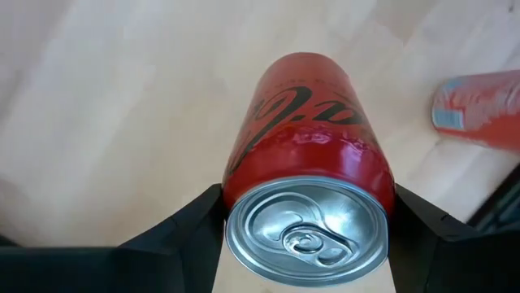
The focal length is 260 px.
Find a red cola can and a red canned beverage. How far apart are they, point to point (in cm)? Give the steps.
Red cola can: pixel (309, 195), depth ≈ 7.8 cm
Red canned beverage: pixel (475, 110), depth ≈ 22.6 cm
Gap across the image ≈ 17.7 cm
Depth gap = 22.6 − 7.8 = 14.8 cm
Total distance = √(gap across the image² + depth gap²) = √(17.7² + 14.8²) = 23.1 cm
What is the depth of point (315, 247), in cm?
8.7
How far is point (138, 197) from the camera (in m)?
0.280
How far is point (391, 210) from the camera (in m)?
0.081
